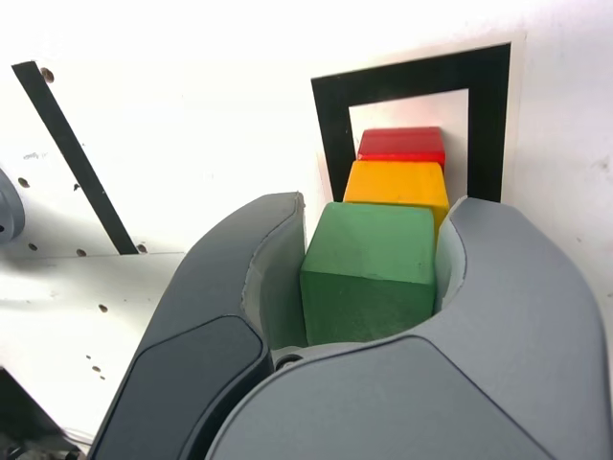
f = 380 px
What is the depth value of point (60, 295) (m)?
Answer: 0.362 metres
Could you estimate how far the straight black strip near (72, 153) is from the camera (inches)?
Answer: 10.4 inches
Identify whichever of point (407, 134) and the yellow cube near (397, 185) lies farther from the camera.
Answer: point (407, 134)
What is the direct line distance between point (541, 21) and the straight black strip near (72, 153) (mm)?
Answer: 291 millimetres
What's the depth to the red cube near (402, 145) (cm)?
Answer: 18.1 centimetres
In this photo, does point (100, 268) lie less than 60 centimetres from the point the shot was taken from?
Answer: yes
